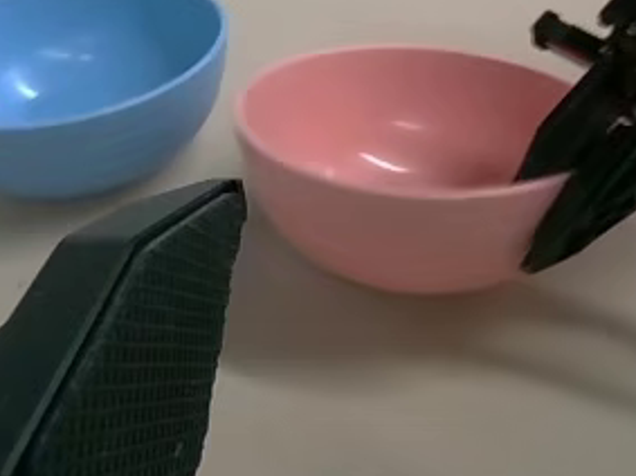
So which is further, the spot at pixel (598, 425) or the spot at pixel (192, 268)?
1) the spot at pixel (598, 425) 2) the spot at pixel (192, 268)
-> 1) the spot at pixel (598, 425)
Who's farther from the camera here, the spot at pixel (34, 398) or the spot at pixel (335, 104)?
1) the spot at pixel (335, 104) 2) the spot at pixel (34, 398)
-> 1) the spot at pixel (335, 104)
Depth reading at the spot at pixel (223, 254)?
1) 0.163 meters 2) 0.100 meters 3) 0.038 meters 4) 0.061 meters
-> 2) 0.100 meters
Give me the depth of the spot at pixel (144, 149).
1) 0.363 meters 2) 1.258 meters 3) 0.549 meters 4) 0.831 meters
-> 1) 0.363 meters
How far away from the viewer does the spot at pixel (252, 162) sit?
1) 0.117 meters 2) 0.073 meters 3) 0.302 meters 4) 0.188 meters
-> 3) 0.302 meters
